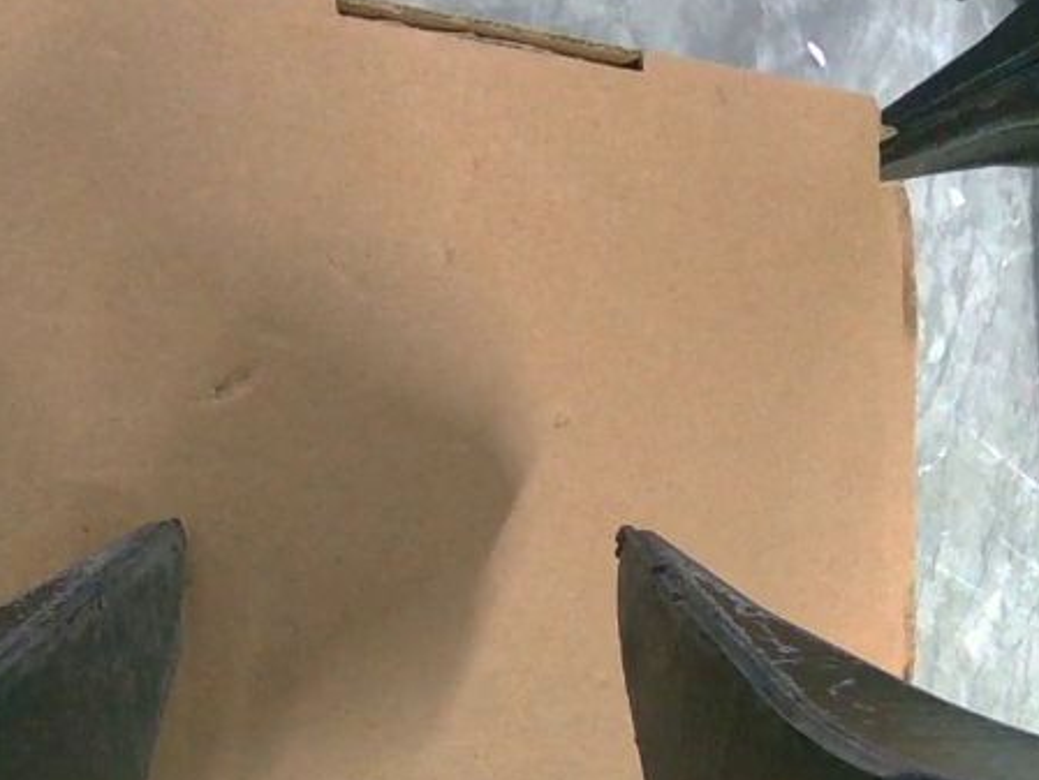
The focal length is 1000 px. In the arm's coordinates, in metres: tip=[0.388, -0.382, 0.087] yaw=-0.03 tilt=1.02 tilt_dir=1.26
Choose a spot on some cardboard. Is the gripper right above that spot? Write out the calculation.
Cardboard: at (413, 299)
Spot straight below the gripper: (362, 540)
Gap right in the image ≈ 0.008 m
Gap up in the image ≈ 0.039 m
Image right, in the arm's axes = (cos(yaw), sin(yaw)) = (cos(-0.03), sin(-0.03)) = (1.000, -0.030)
Image up, in the arm's axes = (-sin(yaw), cos(yaw)) = (0.030, 1.000)
Move = gap right * image right + gap up * image up = 0.008 * (1.000, -0.030) + 0.039 * (0.030, 1.000) = (0.009, 0.039) m
New position = tip + move = (0.388, -0.382) + (0.009, 0.039) = (0.397, -0.343) m
Distance to move = sqrt(0.009^2 + 0.039^2) = 0.040 m
Lined up (within 0.02 m)? 0.040 >= 0.02, so no
